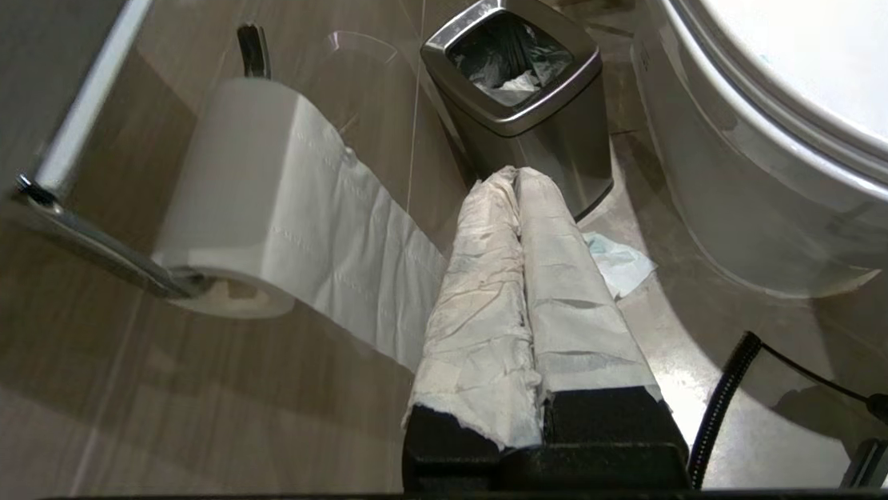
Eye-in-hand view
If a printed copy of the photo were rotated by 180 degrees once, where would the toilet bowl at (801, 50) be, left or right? Left.
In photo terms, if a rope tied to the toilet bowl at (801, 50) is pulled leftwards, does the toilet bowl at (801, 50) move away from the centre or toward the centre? Toward the centre.
